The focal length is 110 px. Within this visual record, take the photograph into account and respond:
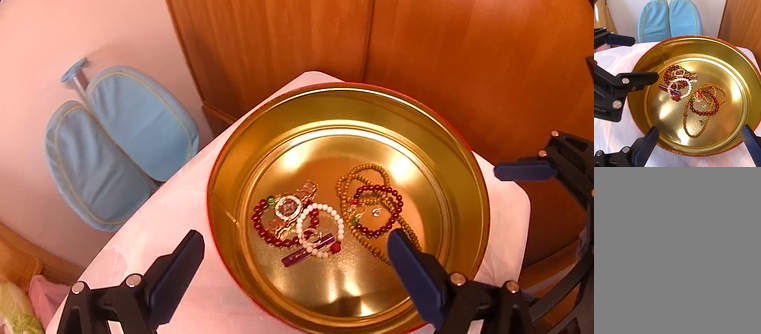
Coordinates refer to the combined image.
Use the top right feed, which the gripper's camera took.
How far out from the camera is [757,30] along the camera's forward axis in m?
0.318

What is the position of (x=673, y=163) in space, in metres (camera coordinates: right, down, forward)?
(-0.017, 0.159, 0.178)

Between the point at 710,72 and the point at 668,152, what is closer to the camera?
the point at 668,152

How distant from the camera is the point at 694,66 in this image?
11.78 inches

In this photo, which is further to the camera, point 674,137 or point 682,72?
point 682,72

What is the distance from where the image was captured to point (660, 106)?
9.79 inches

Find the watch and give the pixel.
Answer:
(680, 72)

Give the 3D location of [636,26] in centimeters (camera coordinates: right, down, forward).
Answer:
(-45.0, -58.1, 95.4)

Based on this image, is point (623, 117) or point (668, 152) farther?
point (623, 117)

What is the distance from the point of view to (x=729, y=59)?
266 millimetres

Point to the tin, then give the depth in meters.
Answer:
(758, 77), 0.183 meters

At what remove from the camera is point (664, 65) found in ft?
1.008

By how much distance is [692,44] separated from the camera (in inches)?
11.07

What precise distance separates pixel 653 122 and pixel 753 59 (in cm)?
38.4

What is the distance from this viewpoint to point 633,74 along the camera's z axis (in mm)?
109

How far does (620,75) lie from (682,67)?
21.6cm

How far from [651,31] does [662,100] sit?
571mm

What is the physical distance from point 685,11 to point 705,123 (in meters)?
0.632

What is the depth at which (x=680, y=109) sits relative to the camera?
239 mm
